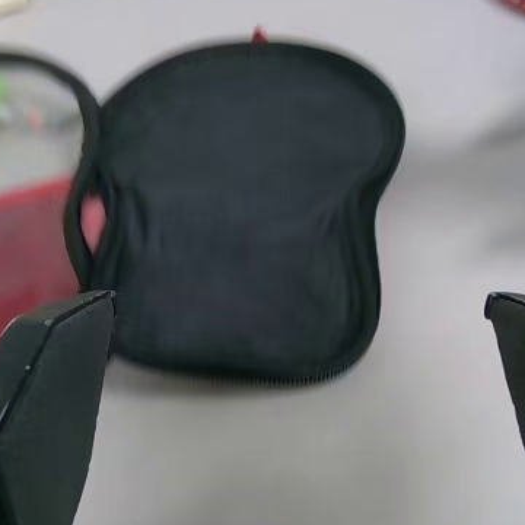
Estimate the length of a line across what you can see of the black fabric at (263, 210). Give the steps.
Real size: about 13.7 cm
Endpoints: (75, 183), (372, 226)
Size in the image = sqrt((372 - 75)^2 + (226 - 183)^2) = 300 px
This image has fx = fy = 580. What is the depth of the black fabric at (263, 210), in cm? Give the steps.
Depth = focal length * real size / size in the image = 580 * 13.7 / 300 = 26.5 cm
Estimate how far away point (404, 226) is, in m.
0.267
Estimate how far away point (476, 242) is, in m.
0.257
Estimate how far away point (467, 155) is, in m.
0.301
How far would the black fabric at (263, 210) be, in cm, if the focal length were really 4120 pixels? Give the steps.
Depth = focal length * real size / size in the image = 4120 * 13.7 / 300 = 188.1 cm
